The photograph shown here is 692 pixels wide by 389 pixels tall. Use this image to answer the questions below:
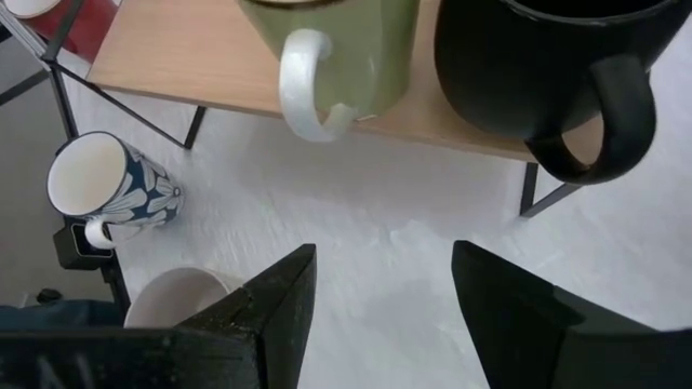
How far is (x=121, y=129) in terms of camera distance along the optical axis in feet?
1.501

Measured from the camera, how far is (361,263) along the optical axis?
1.195 ft

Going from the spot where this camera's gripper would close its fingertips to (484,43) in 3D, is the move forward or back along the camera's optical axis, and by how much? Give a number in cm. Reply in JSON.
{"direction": "forward", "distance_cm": 3.8}

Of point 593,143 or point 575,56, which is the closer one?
point 575,56

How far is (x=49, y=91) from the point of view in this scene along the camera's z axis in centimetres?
162.4

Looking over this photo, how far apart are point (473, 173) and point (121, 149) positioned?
344 mm

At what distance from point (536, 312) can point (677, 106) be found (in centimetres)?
42.3

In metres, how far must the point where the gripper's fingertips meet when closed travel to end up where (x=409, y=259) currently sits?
0.257

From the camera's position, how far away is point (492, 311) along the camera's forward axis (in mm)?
81

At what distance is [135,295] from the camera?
1.307 feet

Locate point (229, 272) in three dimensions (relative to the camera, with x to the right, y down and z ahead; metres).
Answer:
(-0.130, 0.083, 0.387)

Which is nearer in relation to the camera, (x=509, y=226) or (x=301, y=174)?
(x=509, y=226)

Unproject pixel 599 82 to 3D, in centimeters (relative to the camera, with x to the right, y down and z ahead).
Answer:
(9.4, -4.3, 13.0)

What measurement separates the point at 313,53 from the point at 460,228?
264 mm

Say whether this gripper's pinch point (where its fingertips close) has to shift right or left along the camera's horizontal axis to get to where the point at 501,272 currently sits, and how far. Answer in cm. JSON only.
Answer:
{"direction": "right", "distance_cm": 2.5}

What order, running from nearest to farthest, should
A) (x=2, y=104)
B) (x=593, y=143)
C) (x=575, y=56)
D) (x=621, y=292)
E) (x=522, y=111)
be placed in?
(x=575, y=56) → (x=522, y=111) → (x=593, y=143) → (x=621, y=292) → (x=2, y=104)

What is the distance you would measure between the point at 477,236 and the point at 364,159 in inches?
5.63

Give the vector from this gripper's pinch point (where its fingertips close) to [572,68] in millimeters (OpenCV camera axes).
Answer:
(77, -69, 25)

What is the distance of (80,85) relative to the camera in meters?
0.487

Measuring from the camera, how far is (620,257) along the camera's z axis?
1.062ft

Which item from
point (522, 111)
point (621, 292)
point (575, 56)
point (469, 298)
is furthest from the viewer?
point (621, 292)

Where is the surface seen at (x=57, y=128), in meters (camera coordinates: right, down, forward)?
(-1.303, -0.315, 1.560)

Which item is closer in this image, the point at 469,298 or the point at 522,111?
the point at 469,298

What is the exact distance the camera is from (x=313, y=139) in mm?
169

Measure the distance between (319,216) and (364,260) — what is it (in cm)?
6.9

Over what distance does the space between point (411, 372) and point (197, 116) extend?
0.383 m

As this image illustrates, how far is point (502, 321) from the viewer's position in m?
0.077
